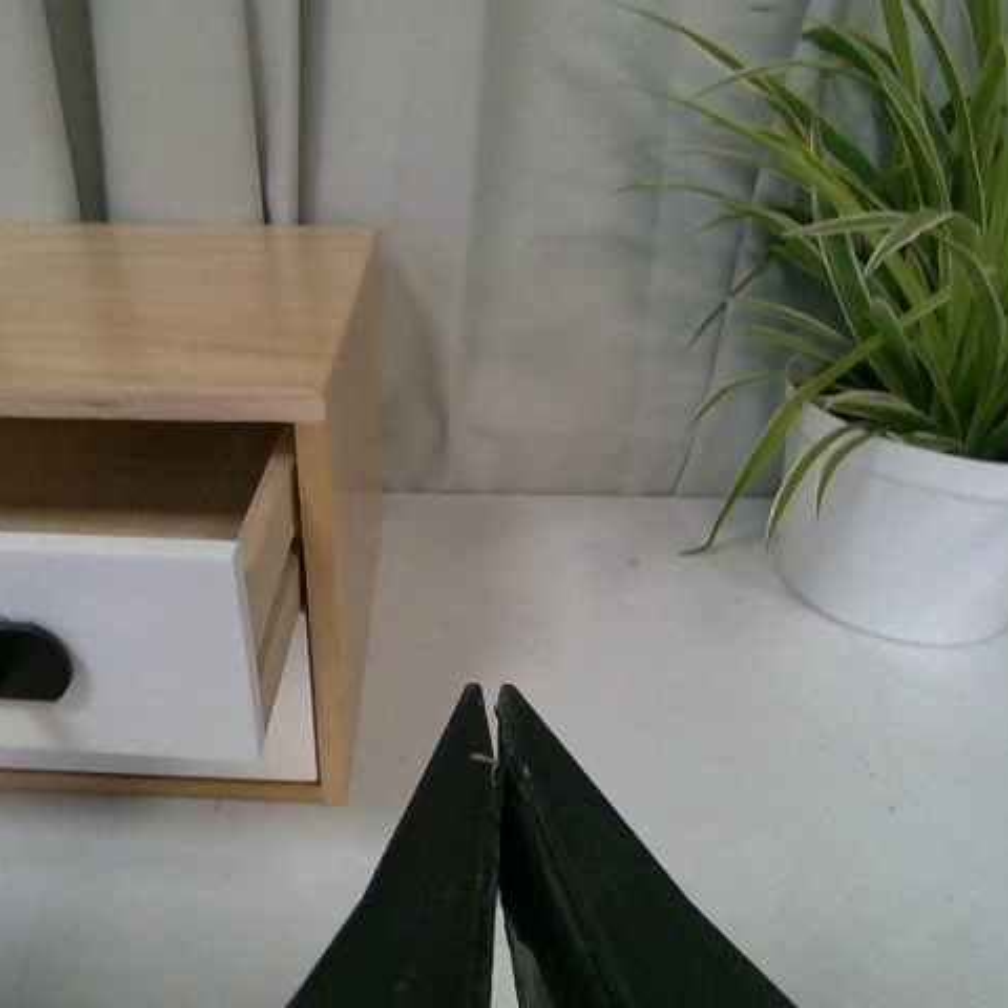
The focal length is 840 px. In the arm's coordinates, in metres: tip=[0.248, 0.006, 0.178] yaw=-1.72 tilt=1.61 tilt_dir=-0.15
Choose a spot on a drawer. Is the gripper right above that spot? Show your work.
Drawer: pixel (150, 633)
Going straight down, the gripper lands: below the picture
Error right in the picture ≈ -0.080 m
Error up in the picture ≈ 0.114 m
Picture right, in the arm's axes = (cos(yaw), sin(yaw)) = (cos(-1.72), sin(-1.72)) = (-0.149, -0.989)
Picture up, in the arm's axes = (-sin(yaw), cos(yaw)) = (0.989, -0.149)
Move = error right * picture right + error up * picture up = -0.080 * (-0.149, -0.989) + 0.114 * (0.989, -0.149) = (0.125, 0.062) m
Target = tip + move = (0.248, 0.006) + (0.125, 0.062) = (0.373, 0.068) m
Distance to move = sqrt(0.125^2 + 0.062^2) = 0.140 m
Lined up (within 0.02 m)? 0.140 >= 0.02, so no
